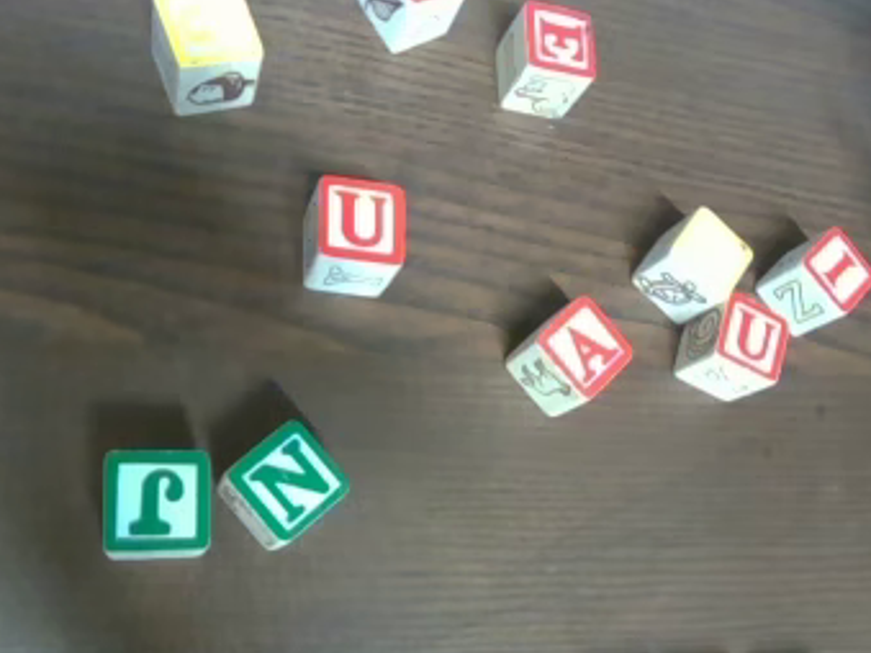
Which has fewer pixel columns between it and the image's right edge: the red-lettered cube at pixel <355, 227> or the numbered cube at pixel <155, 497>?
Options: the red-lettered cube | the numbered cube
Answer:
the red-lettered cube
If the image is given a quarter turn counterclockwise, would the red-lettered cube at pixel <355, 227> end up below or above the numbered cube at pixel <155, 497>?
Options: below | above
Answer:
above
